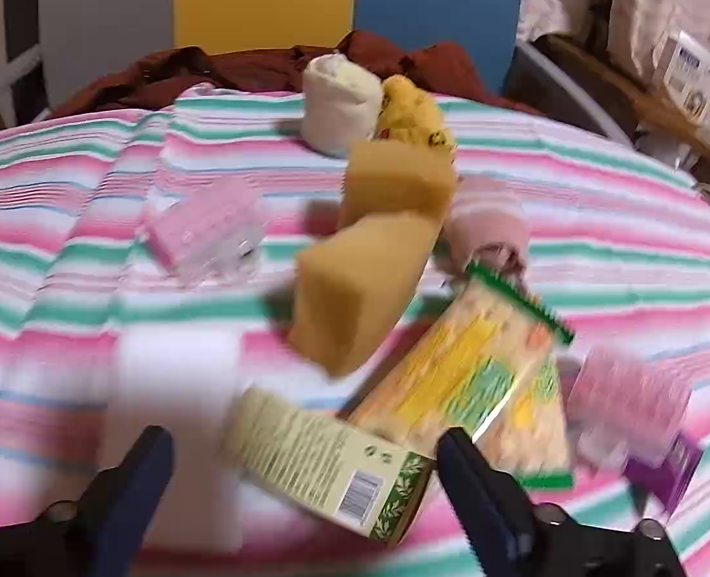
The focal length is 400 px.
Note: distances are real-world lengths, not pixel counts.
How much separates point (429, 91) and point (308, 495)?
1.287ft

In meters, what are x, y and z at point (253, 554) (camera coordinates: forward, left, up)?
(0.123, 0.036, -0.101)

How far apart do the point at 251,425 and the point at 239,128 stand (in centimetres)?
26.1

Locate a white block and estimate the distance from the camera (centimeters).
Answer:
(176,405), 14.0 centimeters

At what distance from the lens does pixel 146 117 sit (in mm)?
313

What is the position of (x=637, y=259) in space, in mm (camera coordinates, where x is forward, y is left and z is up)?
(289, -254, 31)

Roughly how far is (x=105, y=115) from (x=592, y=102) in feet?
2.471

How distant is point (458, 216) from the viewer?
22.6 cm

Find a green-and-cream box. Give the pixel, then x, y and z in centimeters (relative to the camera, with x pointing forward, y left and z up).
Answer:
(331, 464), at (11.6, 0.7, -5.5)

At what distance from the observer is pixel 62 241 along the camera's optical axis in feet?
0.714

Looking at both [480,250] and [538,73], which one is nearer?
[480,250]

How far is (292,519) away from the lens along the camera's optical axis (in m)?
0.135

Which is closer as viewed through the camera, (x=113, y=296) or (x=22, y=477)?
(x=22, y=477)

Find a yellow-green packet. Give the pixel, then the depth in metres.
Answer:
(486, 379), 0.152 metres

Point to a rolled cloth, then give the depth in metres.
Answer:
(336, 102), 0.256 metres

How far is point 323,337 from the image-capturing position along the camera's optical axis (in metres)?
0.166

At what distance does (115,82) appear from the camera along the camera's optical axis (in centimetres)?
47.0

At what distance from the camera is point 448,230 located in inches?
9.06

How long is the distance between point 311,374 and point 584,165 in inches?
14.03

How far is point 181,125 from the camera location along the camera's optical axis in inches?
11.12

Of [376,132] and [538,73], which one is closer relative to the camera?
[376,132]
